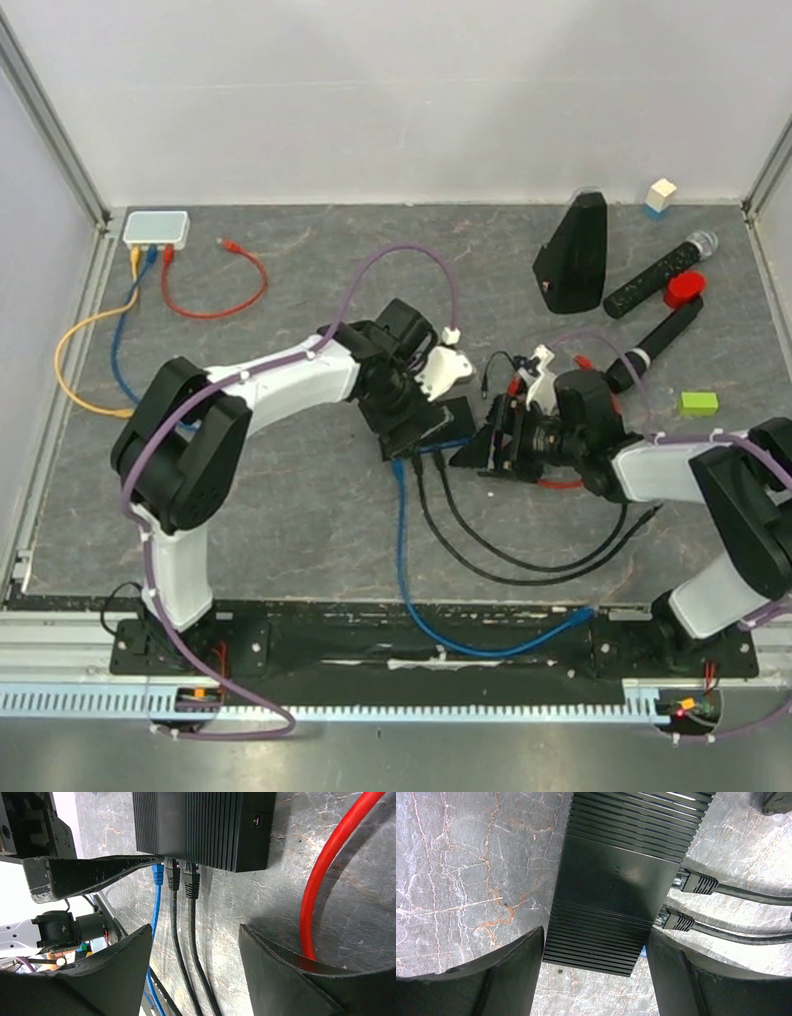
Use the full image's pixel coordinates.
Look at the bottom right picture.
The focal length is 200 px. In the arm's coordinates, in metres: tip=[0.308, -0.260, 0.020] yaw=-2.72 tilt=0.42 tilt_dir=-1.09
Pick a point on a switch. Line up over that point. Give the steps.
Switch: pixel (611, 880)
Where the gripper would land: (594, 929)
Offset right in the image ≈ 0.010 m
Offset up in the image ≈ 0.044 m
Image right, in the arm's axes = (cos(yaw), sin(yaw)) = (cos(-2.72), sin(-2.72)) = (-0.912, -0.409)
Image up, in the arm's axes = (-sin(yaw), cos(yaw)) = (0.409, -0.912)
Move = offset right · image right + offset up · image up = 0.010 · (-0.912, -0.409) + 0.044 · (0.409, -0.912) = (0.009, -0.044) m
Goal = tip + move = (0.308, -0.260) + (0.009, -0.044) = (0.317, -0.304) m
Distance to move = √(0.009² + (-0.044)²) = 0.045 m
Lined up already (within 0.02 m)? 0.045 ≥ 0.02, so no
